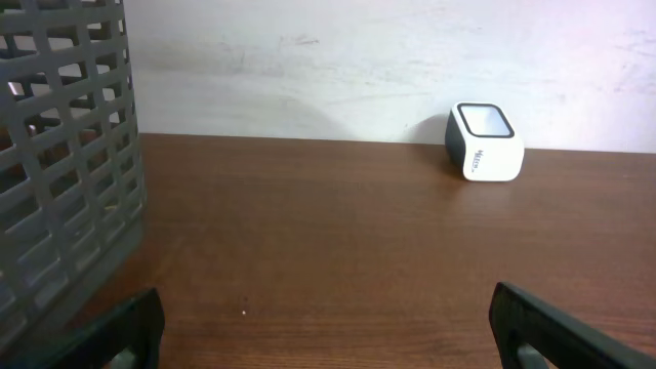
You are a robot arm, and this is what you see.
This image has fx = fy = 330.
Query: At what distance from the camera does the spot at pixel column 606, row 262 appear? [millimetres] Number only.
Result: 359
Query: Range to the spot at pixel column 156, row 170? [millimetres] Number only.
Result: 503
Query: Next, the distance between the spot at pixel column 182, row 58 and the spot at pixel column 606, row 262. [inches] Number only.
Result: 26.4
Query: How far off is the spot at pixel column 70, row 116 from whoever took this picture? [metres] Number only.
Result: 0.224
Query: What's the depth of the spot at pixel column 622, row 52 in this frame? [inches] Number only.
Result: 21.6
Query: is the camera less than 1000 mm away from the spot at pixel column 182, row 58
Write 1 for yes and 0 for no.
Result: 1
